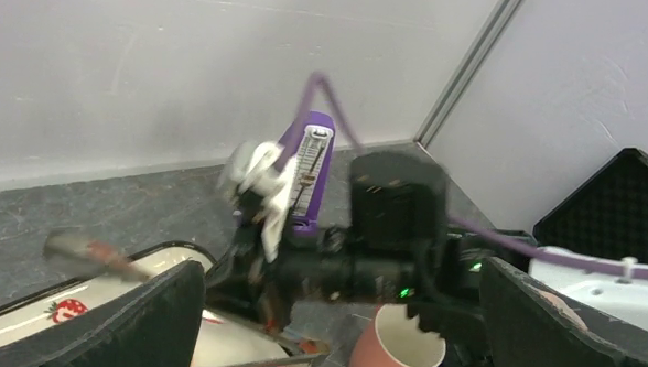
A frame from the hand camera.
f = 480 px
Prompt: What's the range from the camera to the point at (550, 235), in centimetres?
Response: The camera sees the point at (550, 235) at a depth of 78.2 centimetres.

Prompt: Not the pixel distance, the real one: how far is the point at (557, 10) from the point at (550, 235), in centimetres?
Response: The point at (550, 235) lies at a distance from the point at (557, 10) of about 37.3 centimetres.

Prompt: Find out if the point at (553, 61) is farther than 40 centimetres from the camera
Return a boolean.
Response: True

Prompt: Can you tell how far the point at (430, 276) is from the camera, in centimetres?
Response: Looking through the camera, the point at (430, 276) is about 34.6 centimetres away.

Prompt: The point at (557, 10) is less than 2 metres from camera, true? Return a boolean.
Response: True

